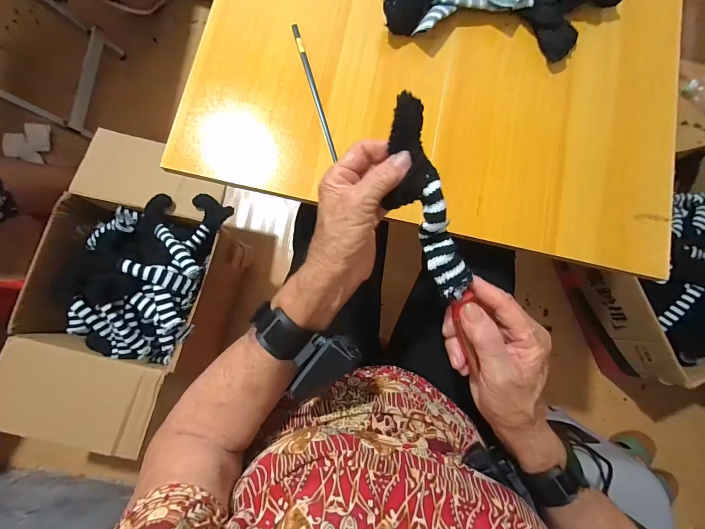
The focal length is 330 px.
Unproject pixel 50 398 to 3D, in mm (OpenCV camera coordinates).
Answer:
(-586, 260, 632)

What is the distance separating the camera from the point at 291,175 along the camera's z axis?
0.38 metres

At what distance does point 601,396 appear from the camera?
869 mm

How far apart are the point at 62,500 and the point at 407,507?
2.694 ft

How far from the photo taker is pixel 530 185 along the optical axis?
0.39 meters

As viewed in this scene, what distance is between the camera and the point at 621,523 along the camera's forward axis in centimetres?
28.0

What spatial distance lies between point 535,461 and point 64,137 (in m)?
1.24

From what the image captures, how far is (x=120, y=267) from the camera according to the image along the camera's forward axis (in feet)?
1.76

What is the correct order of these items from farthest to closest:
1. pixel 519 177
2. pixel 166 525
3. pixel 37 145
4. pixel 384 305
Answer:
pixel 37 145 → pixel 384 305 → pixel 519 177 → pixel 166 525

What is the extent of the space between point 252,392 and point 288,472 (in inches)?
2.83

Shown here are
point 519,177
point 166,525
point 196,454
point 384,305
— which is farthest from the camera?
point 384,305

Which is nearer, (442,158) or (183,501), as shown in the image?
(183,501)

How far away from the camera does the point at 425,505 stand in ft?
0.79

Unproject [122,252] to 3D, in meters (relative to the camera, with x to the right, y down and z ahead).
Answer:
(-0.395, -0.020, 0.559)

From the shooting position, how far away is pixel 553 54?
407 mm

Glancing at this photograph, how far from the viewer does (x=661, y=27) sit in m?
0.43

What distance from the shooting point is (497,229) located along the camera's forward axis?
37.3 cm

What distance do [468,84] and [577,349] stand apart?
2.607 ft

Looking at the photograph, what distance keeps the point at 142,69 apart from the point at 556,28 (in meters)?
1.09

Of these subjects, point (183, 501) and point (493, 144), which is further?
point (493, 144)

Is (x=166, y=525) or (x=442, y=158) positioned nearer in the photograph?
(x=166, y=525)

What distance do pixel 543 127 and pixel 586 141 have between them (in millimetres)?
54

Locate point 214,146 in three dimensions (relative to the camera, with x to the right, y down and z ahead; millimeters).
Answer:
(-159, -135, 373)
